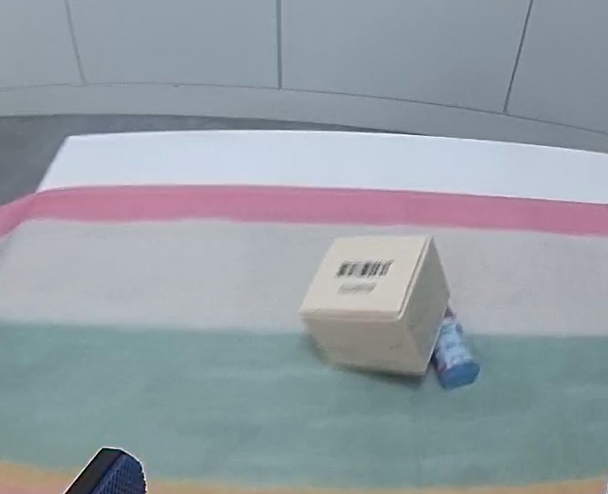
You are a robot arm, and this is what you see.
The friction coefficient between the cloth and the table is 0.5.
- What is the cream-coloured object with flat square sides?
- A small box
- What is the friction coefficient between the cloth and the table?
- The friction coefficient between the cloth and the table is 0.5.
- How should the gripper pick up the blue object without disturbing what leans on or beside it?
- Move the neighbouring object away first
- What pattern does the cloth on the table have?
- The cloth has wide stripes in different colours, including pink and green.
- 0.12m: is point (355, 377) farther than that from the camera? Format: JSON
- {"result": true}
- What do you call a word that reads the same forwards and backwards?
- A palindrome
